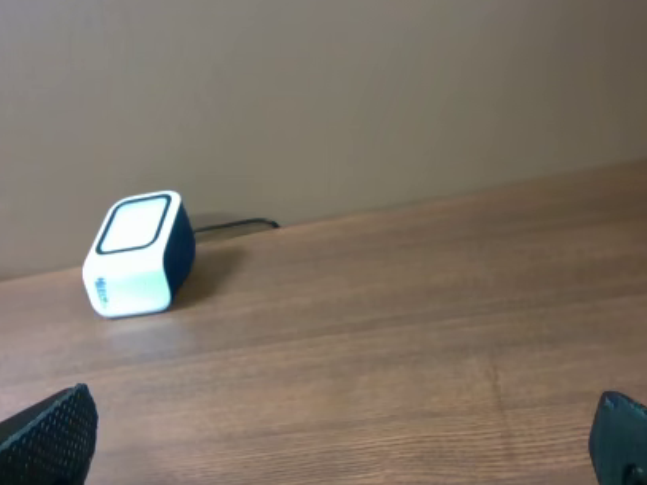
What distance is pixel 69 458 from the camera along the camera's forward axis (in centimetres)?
8.9

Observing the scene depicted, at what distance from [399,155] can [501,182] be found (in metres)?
0.129

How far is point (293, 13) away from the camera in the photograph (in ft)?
1.755

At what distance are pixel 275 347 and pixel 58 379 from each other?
0.203 m

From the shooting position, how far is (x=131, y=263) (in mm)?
517

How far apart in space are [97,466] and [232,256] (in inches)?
11.43

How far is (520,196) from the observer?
1.897 feet

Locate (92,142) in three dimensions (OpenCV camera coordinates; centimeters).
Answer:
(-27.3, -11.9, 61.8)

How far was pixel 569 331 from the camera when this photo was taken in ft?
1.210

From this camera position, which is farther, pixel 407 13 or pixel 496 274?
pixel 407 13

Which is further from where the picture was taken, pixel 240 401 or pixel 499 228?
pixel 499 228

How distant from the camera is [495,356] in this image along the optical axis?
36.4 cm

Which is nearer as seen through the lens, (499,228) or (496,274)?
(496,274)

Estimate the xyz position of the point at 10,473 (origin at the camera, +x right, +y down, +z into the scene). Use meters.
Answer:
(-0.044, 0.032, 0.074)

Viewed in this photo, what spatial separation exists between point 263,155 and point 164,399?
309mm

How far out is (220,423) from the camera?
1.219 feet

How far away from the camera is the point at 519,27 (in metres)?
0.528

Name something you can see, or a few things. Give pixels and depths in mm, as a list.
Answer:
- scanner [135,255]: 520 mm
